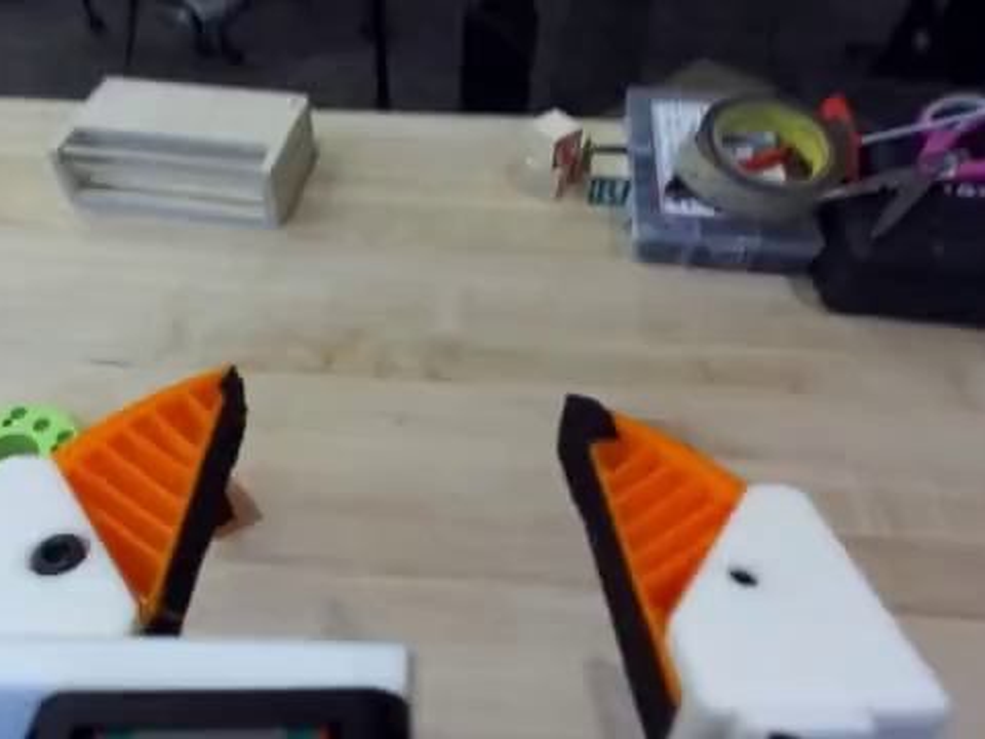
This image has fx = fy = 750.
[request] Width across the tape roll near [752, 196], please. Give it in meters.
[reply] 0.099 meters.
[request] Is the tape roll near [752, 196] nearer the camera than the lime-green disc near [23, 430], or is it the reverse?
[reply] The lime-green disc.
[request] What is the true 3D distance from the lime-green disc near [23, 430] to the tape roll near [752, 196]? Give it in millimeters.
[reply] 508 millimeters.
